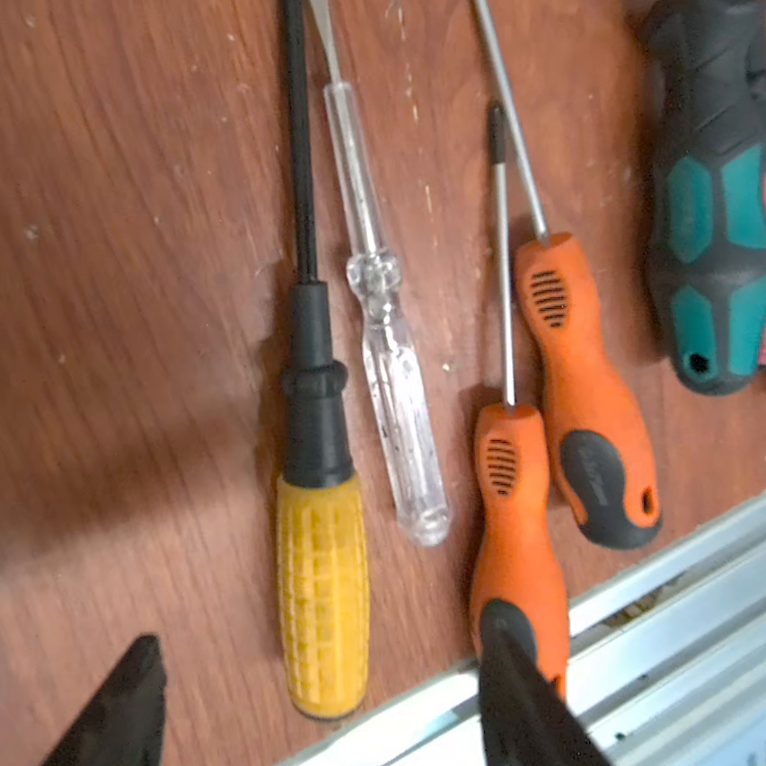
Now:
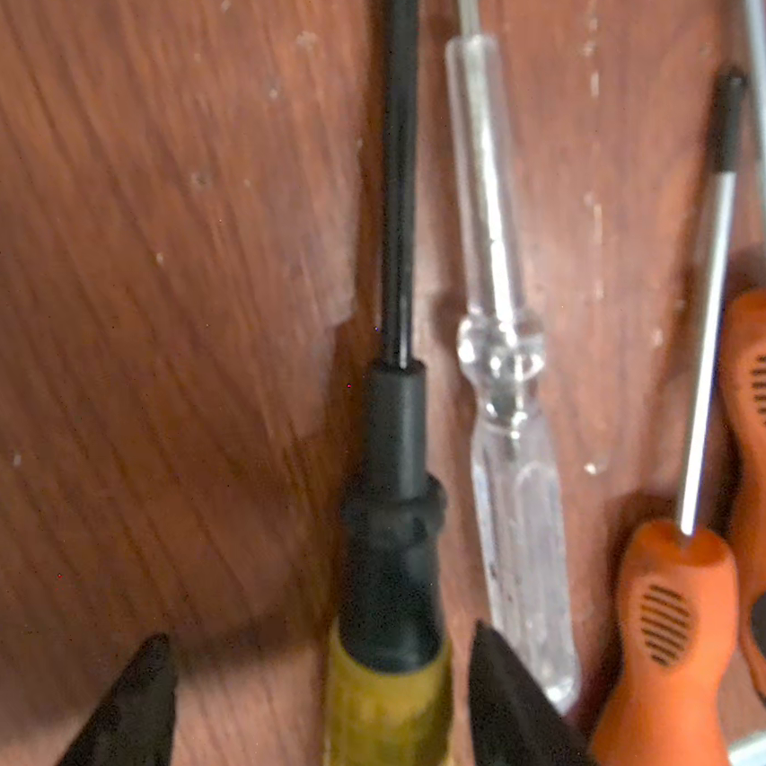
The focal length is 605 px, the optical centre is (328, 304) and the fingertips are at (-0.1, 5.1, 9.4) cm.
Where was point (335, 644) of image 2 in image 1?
[280, 483]
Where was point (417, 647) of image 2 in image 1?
[336, 469]
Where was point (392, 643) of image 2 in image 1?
[319, 466]
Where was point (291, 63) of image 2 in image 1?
[233, 101]
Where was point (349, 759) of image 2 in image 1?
[294, 550]
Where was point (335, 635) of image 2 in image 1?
[280, 478]
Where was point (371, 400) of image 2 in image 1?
[294, 307]
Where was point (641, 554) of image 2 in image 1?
[484, 423]
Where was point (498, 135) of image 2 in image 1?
[359, 139]
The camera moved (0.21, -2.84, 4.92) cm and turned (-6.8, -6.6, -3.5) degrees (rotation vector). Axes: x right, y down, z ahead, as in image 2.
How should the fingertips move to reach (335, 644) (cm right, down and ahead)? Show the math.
Same point in image 1: (280, 483)
Lens distortion: small
Without the rotation = (280, 483) rotated by (6.8, 6.6, 3.5) degrees = (342, 406)
Disparity in y = 406 − 644 = -238 px
Pixels from centre = 406 − 304 = 102 px
Depth = (focal length × move down − pixels from centre × move ahead) ÷ disparity = (605 × (-2.84) − 102 × 4.92) ÷ (-238) = (-1718.2 − 501.84) ÷ (-238) = -2220.04 ÷ (-238) = 9.3 cm
Right of the camera ≈ 0.1 cm
Down from the camera ≈ 4.9 cm
From the fingertips = (right, down, depth) − fingertips = (0.1, 4.9, 9.3) − (-0.1, 5.1, 9.4) = (0.2, -0.2, -0.1) cm
Between the fingers? yes
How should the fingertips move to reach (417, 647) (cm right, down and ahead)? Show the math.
Same point in image 1: (336, 469)
Lens distortion: small
Without the rotation = (336, 469) rotated by (6.8, 6.6, 3.5) degrees = (397, 397)
Disparity in y = 397 − 647 = -250 px
Pixels from centre = 397 − 304 = 93 px
Depth = (focal length × move down − pixels from centre × move ahead) ÷ disparity = (605 × (-2.84) − 93 × 4.92) ÷ (-250) = (-1718.2 − 457.56) ÷ (-250) = -2175.76 ÷ (-250) = 8.7 cm
Right of the camera ≈ 1.3 cm
Down from the camera ≈ 4.6 cm
From the fingertips = (right, down, depth) − fingertips = (1.3, 4.6, 8.7) − (-0.1, 5.1, 9.4) = (1.4, -0.5, -0.7) cm
Between the fingers? yes
